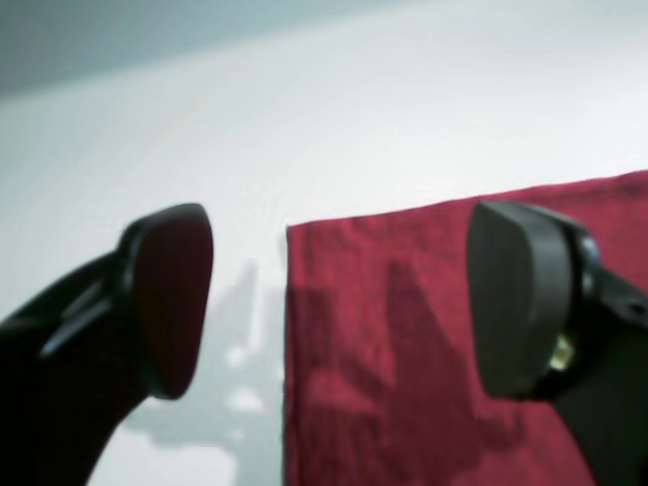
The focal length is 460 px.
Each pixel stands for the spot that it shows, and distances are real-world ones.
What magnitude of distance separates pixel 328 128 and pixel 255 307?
0.124m

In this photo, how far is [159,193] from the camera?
0.302 metres

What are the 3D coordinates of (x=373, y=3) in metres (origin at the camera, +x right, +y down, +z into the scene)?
(0.036, -0.172, 0.339)

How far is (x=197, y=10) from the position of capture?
1.237ft

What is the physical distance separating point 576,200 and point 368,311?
0.126 meters

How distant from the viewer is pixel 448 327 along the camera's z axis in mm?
224

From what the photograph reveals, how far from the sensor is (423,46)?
310mm

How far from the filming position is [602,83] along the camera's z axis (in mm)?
266

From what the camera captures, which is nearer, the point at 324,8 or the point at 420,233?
the point at 420,233

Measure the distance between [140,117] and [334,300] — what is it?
20.3 centimetres

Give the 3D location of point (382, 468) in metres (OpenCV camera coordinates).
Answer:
(0.027, 0.103, 0.202)

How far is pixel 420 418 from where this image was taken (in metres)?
0.208

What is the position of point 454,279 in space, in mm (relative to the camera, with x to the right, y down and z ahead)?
(68, 19, 234)

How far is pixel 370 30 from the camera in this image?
0.328 metres

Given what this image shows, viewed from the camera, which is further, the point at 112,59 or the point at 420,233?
the point at 112,59

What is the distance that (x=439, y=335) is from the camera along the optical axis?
0.734 feet

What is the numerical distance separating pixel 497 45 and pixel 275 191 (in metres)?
0.171

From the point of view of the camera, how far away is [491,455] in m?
0.194

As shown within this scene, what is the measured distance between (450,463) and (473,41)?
0.845ft

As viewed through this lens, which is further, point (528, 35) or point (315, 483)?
point (528, 35)

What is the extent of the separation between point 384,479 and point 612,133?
221mm
